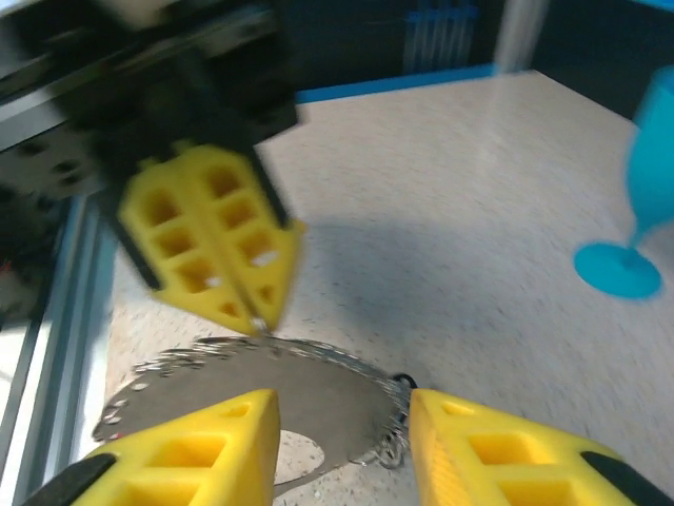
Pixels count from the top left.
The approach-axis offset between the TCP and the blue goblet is 26.4 cm.
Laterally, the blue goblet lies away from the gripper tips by 25.2 cm to the right.
